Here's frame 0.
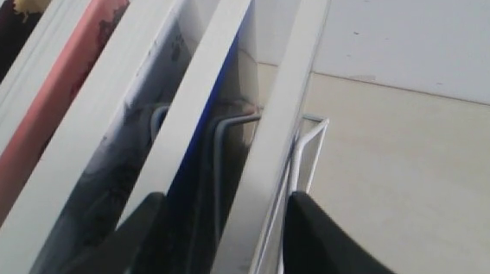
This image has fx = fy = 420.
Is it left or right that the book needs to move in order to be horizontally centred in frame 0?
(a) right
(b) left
a
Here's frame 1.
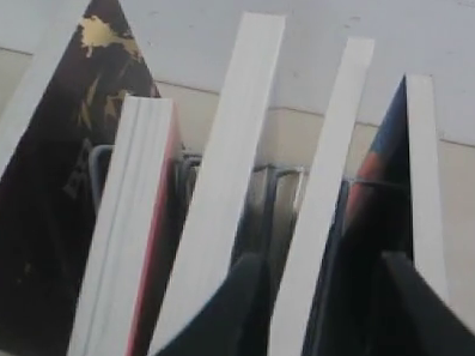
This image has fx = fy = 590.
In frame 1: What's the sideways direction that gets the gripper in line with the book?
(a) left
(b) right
a
